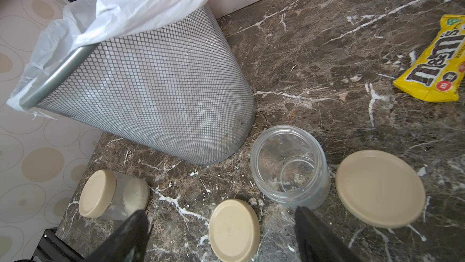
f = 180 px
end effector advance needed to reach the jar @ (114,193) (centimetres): 18
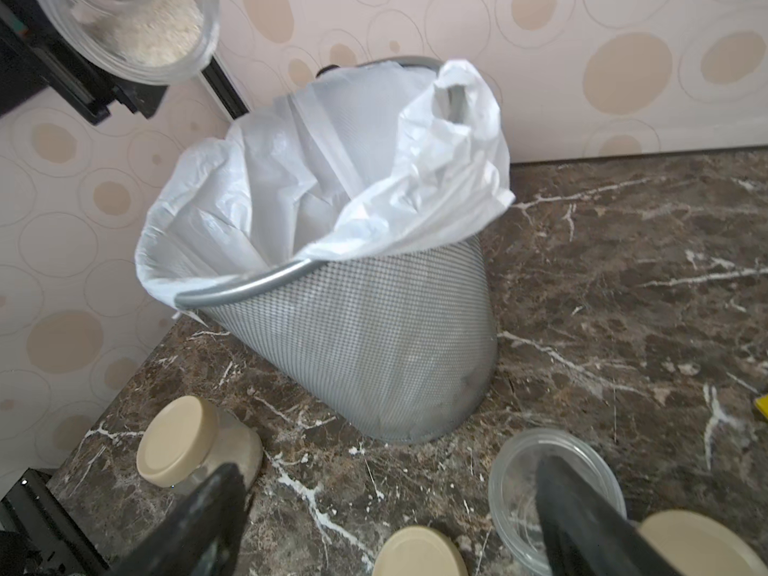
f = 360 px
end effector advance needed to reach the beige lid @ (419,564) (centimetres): 11
